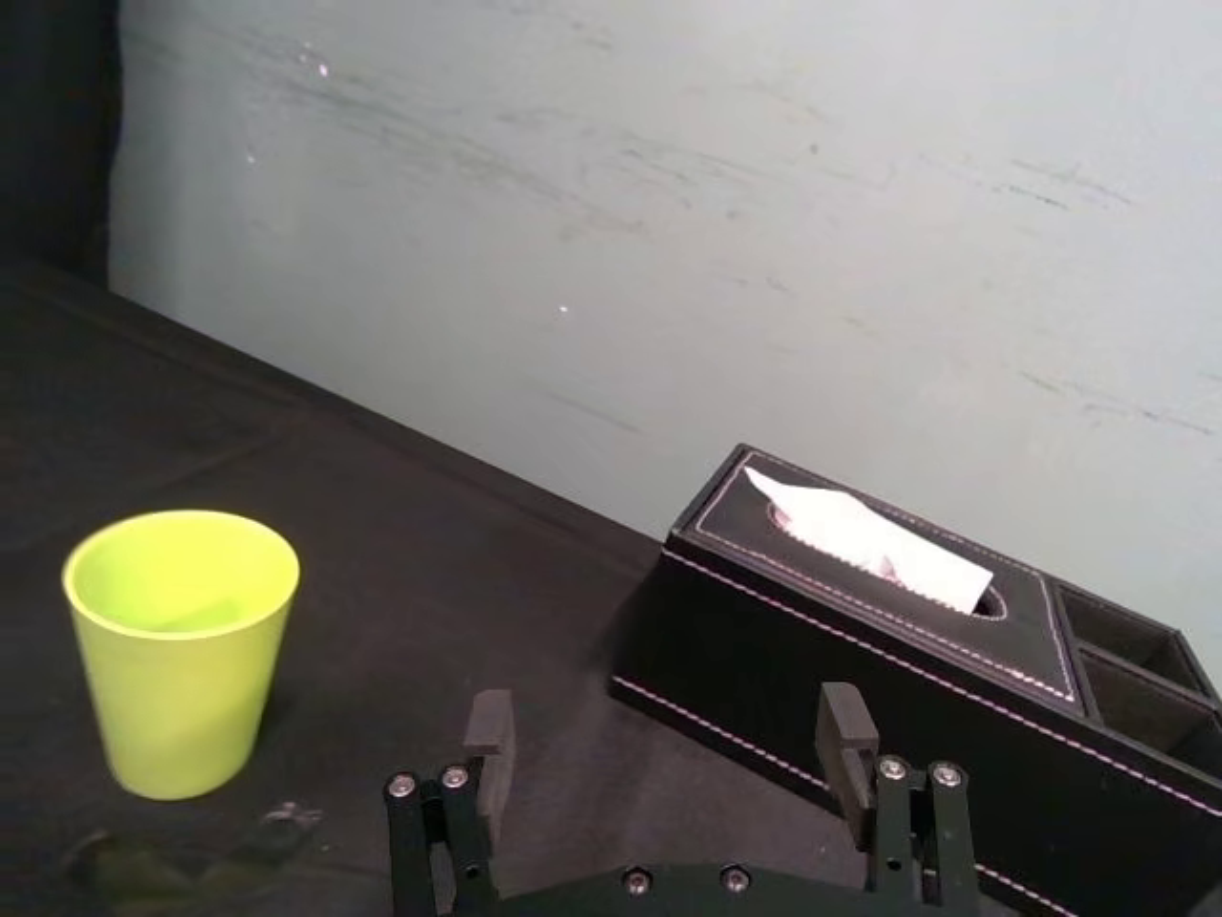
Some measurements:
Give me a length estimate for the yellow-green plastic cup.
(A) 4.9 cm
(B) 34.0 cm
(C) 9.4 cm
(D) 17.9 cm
C

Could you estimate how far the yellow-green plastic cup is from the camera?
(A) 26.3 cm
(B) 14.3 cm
A

